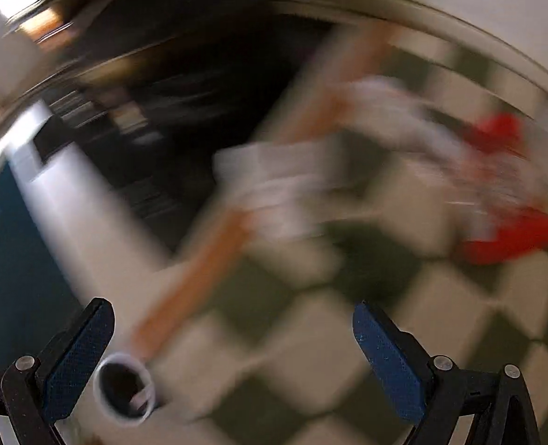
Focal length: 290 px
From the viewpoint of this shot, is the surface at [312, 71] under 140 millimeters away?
No

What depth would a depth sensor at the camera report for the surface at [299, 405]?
About 206 millimeters

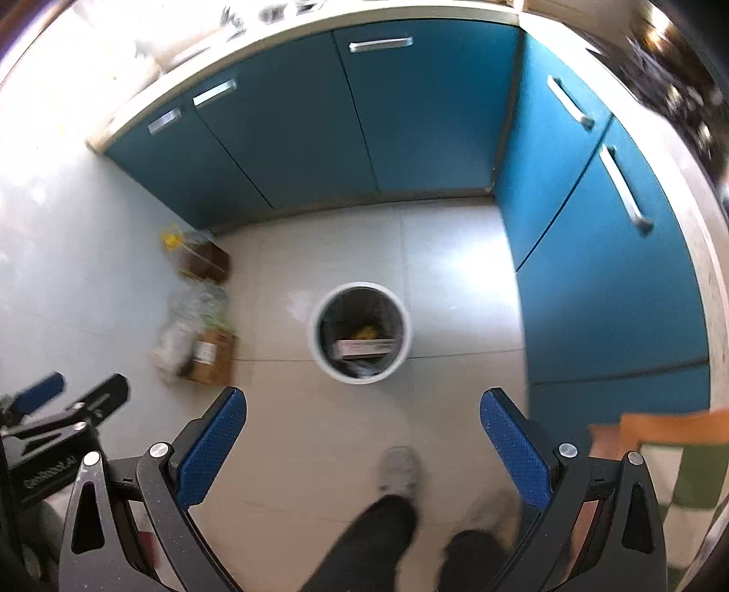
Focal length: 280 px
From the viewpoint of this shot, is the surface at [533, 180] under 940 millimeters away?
Yes

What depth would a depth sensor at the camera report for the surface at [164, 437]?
About 790 millimeters

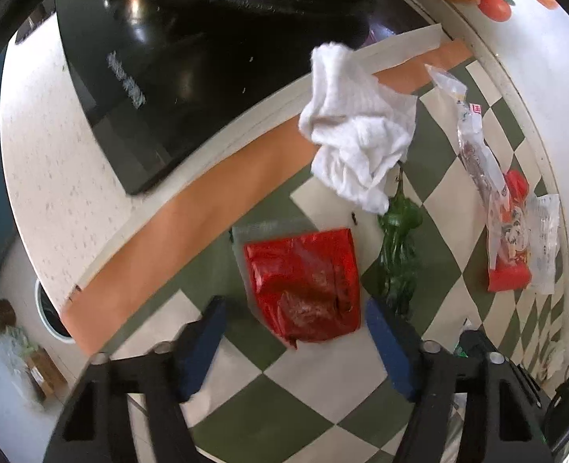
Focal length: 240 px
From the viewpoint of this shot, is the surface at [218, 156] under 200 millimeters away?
Yes

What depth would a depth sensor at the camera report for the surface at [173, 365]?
About 64 millimeters

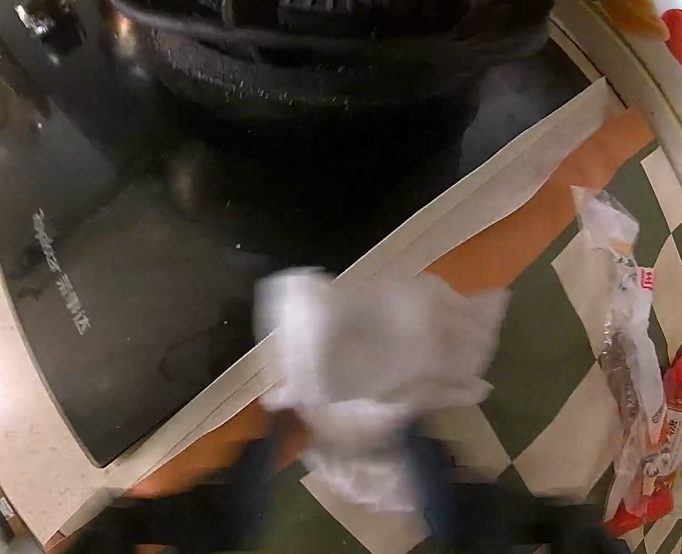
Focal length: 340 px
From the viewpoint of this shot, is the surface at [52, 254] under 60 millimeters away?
No

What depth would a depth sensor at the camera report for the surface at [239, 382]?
About 126 millimeters

